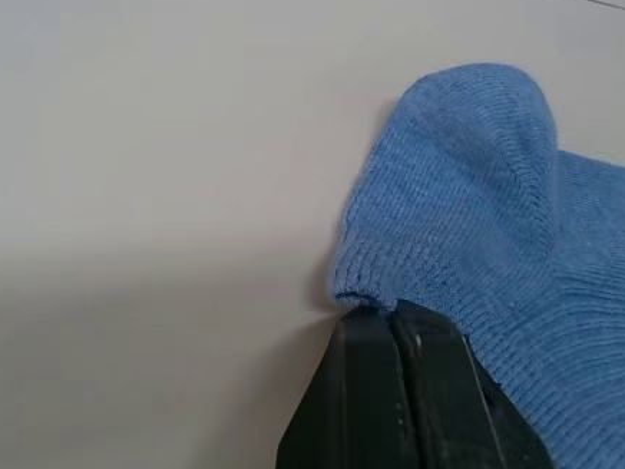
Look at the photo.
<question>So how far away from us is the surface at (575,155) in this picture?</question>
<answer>14.5 cm</answer>
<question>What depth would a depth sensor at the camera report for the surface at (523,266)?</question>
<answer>11.3 cm</answer>
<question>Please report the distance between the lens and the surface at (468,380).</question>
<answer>6.6 cm</answer>
